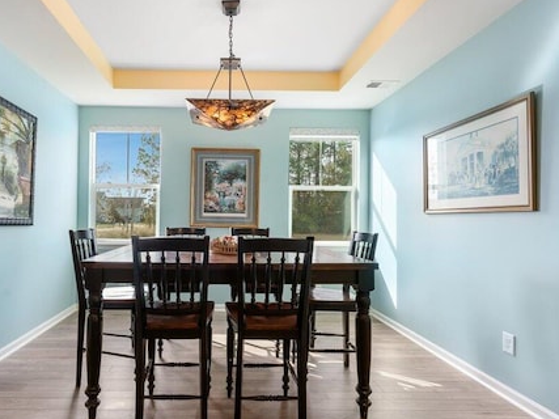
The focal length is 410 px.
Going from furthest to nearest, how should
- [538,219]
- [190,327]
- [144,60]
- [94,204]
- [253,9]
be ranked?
[94,204]
[144,60]
[253,9]
[538,219]
[190,327]

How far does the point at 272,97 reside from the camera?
438cm

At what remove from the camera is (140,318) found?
1.91 metres

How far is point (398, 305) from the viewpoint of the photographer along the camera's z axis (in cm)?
425

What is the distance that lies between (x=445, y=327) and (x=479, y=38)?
2114 millimetres

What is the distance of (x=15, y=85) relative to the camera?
3.07 metres

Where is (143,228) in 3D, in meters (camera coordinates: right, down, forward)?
(-1.63, 0.23, 4.76)

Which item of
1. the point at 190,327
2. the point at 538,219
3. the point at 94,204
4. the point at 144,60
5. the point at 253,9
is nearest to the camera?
the point at 190,327

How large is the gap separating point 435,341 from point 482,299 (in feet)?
2.35

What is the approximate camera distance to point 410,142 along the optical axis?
4064 mm

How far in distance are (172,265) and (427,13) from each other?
2222mm

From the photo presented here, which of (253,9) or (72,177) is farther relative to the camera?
(72,177)

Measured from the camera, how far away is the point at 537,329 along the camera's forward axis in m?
2.50

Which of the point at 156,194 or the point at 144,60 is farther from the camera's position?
the point at 156,194

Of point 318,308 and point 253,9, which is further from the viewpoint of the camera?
point 253,9

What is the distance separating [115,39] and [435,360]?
142 inches

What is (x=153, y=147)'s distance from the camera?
15.7 feet

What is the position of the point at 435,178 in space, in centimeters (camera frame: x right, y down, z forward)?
(125, -25, 359)

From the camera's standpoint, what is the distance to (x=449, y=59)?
342 cm

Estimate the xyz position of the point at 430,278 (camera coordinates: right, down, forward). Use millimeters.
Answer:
(1241, 579, 3678)

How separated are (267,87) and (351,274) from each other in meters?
2.55

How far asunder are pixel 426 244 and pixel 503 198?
3.50 feet

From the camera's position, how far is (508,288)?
274cm
